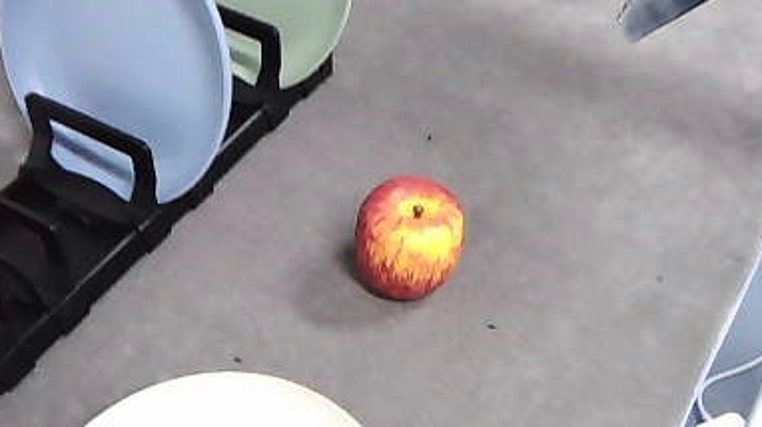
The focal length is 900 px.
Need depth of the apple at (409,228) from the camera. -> 56.4 centimeters
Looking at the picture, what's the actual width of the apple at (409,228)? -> 6.9 centimeters
